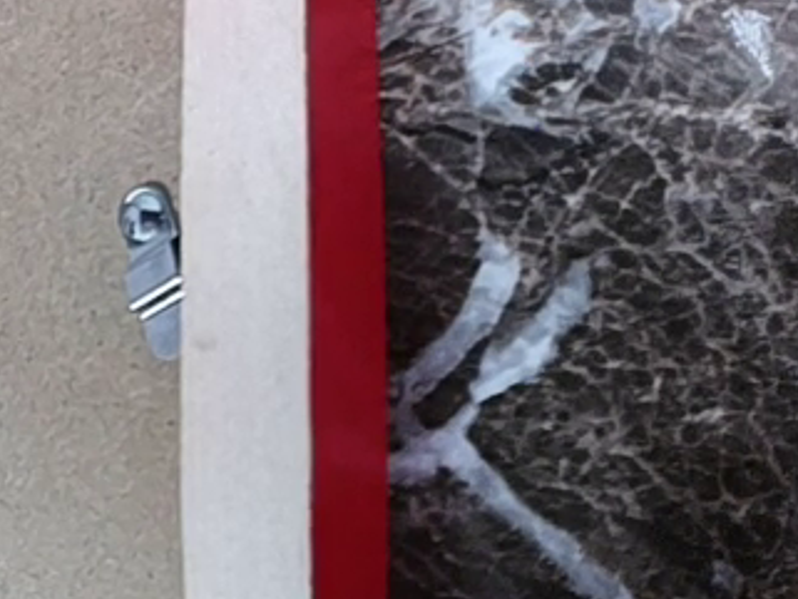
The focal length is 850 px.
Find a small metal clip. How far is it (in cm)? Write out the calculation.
Position in the image: (150, 222)
Edges: (147, 185), (157, 356)
Apparent size = sqrt((157 - 147)^2 + (356 - 185)^2) = 171 px
Actual size ≈ 2.2 cm
Distance from the camera = focal length * actual size / apparent size = 850 * 2.2 / 171 = 10.9 cm
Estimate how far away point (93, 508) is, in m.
0.11
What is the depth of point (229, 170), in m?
0.09
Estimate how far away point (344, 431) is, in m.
0.09
